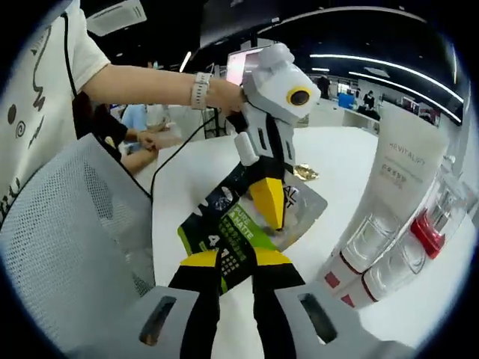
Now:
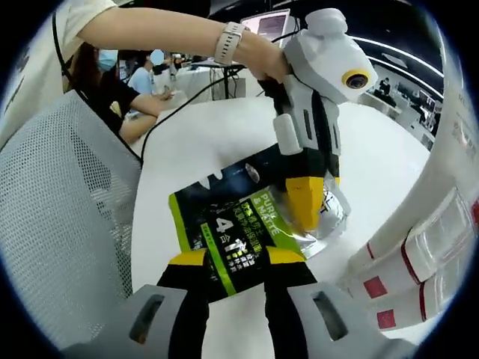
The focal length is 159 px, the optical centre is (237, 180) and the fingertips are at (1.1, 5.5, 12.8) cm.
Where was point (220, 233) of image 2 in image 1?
[212, 247]
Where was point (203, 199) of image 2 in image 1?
[198, 223]
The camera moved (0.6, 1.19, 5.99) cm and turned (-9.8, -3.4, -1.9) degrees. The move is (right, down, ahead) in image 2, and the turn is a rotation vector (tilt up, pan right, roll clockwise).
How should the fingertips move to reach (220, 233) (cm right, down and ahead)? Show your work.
In image 1: (212, 247)
Lens distortion: too large to triangulate
Depth ≈ 13.4 cm
Right of the camera ≈ -1.5 cm
Down from the camera ≈ 4.7 cm
Offset = (right, down, depth) − fingertips = (-1.5, 4.7, 13.4) − (1.1, 5.5, 12.8) = (-2.6, -0.8, 0.6) cm
Is that point where the fingertips would close? maybe
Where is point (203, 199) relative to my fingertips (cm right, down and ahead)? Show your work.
In image 1: (198, 223)
Lens distortion: small
Corrected for the turn = (198, 223) rotated by (9.8, 3.4, 1.9) degrees = (208, 193)
Parallax in y = 193 − 199 = -6 px, too small to triangulate
Depth ≈ 16.0 cm
Right of the camera = (x − centre x) × depth / focal length = (203 − 237) × 16.0 / 159 = -3.4 cm
Down from the camera = (y − centre y) × depth / focal length = (199 − 180) × 16.0 / 159 = 1.9 cm
Offset = (right, down, depth) − fingertips = (-3.4, 1.9, 16.0) − (1.1, 5.5, 12.8) = (-4.5, -3.6, 3.2) cm
Is that point where the fingertips would close? no
